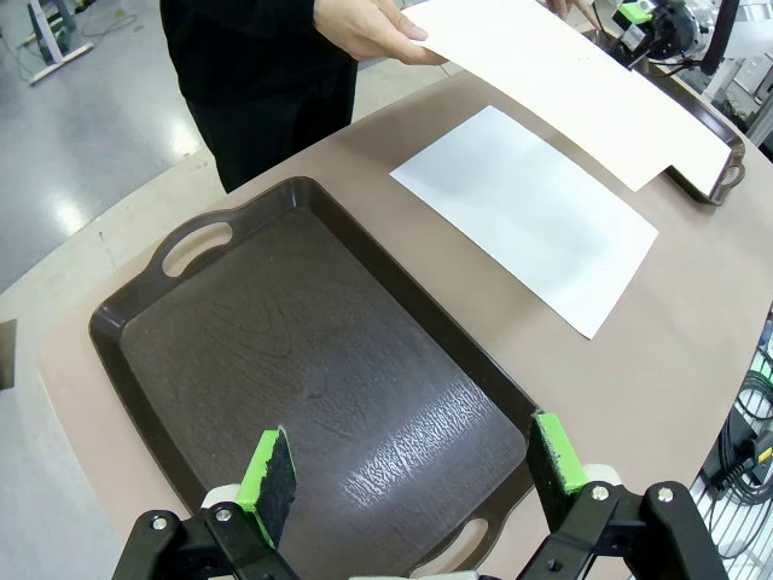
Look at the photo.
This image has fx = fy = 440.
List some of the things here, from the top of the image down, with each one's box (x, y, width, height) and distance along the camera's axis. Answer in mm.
1. dark brown tray: [583, 29, 162, 178]; 561 mm
2. dark brown tray: [89, 178, 445, 402]; 416 mm

